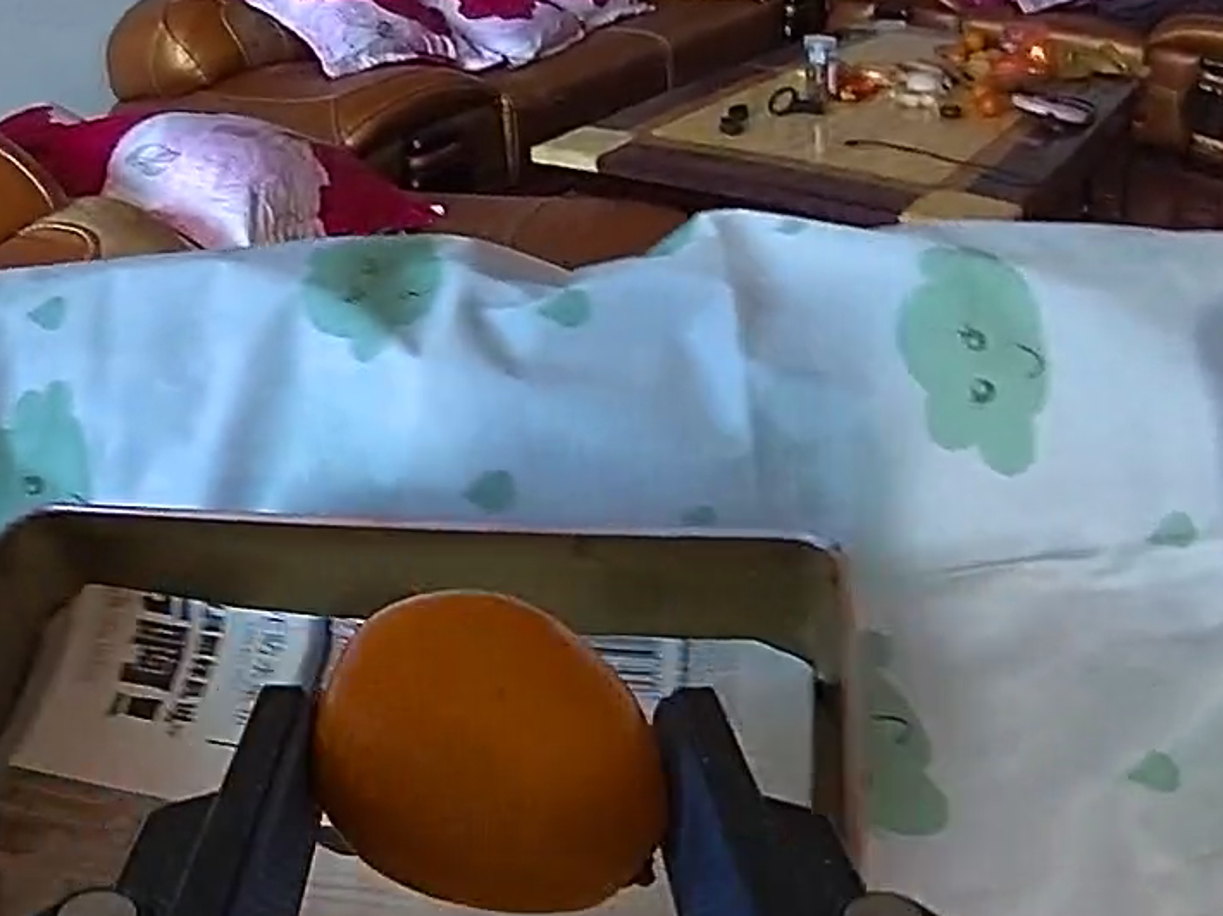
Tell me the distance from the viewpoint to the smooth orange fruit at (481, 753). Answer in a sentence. The smooth orange fruit at (481, 753) appears at a camera distance of 10.3 cm.
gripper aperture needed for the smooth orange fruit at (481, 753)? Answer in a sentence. From the image, the width of the smooth orange fruit at (481, 753) is estimated at 3.6 cm.
